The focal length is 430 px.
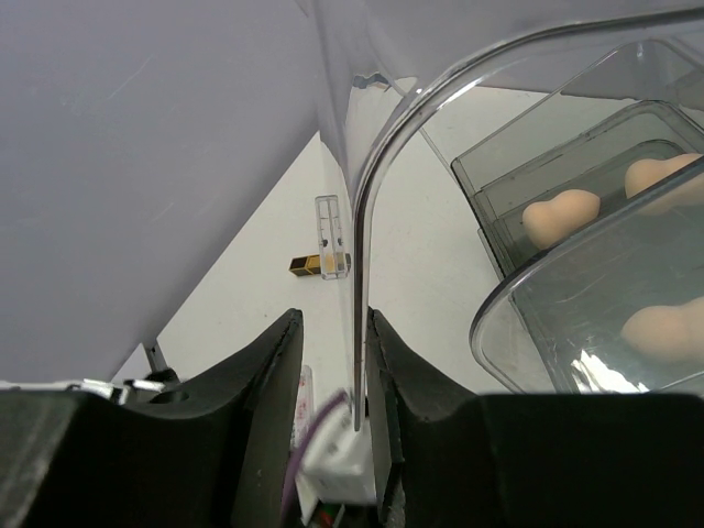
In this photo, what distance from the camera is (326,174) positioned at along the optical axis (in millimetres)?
800

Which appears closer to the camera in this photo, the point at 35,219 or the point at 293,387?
the point at 293,387

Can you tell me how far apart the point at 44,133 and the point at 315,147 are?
0.463 m

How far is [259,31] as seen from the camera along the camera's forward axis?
2.630 feet

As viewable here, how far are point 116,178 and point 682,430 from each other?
881mm

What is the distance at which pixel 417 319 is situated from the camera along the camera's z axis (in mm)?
523

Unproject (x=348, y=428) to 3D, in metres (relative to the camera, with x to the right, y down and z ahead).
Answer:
(-0.003, 0.094, 0.256)

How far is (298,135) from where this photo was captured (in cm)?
92.6

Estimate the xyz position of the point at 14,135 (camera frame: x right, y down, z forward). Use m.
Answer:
(-0.530, -0.212, 0.668)

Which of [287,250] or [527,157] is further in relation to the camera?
[287,250]

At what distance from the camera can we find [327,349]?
0.588 m

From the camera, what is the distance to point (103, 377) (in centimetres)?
89.9

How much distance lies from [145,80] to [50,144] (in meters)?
0.188

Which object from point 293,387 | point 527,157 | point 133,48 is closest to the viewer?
point 293,387

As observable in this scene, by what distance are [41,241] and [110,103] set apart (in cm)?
26.8

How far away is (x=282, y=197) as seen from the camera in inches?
33.96

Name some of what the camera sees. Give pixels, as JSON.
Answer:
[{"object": "tube", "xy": [331, 229]}]

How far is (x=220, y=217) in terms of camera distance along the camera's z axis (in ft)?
2.961
